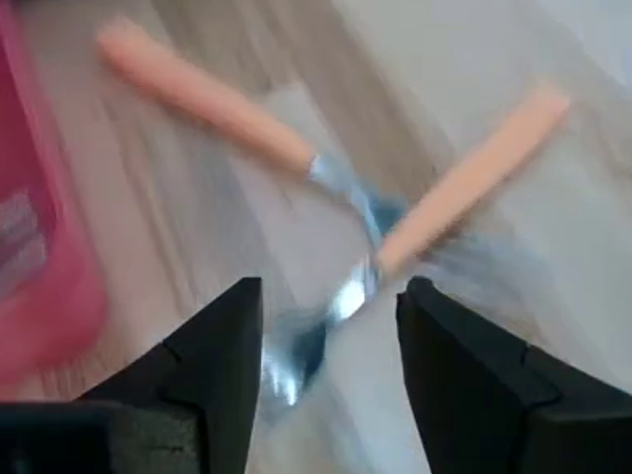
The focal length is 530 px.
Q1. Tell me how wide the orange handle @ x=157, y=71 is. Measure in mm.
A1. Something like 18 mm.

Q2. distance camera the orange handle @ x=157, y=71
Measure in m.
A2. Somewhere near 0.221 m.

